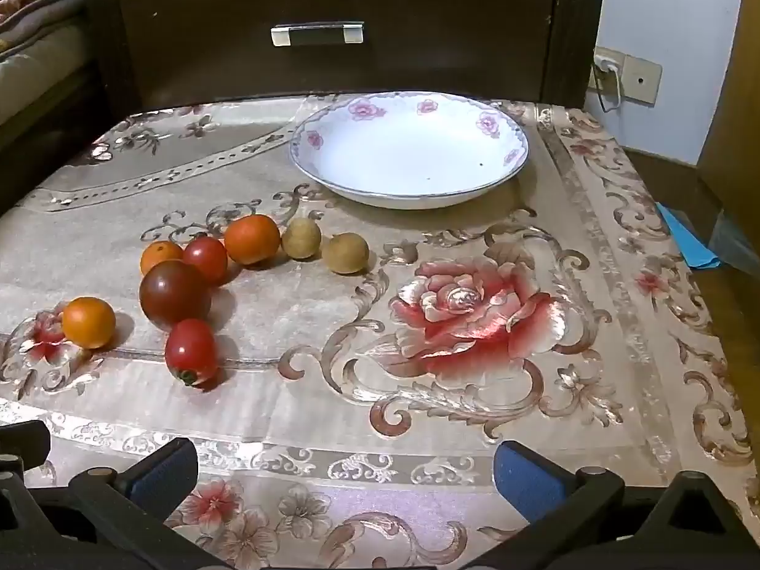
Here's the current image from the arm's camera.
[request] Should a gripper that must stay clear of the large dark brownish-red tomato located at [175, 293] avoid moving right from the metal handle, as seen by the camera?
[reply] no
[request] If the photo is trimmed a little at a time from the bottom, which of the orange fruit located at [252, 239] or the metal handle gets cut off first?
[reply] the orange fruit
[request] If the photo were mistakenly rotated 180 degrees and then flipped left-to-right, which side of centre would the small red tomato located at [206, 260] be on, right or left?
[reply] left
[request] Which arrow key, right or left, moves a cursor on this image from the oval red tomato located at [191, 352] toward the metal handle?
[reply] right
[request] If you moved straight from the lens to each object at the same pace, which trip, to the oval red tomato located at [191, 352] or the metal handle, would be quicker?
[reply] the oval red tomato
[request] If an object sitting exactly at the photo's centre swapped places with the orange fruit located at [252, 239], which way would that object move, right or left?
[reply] left
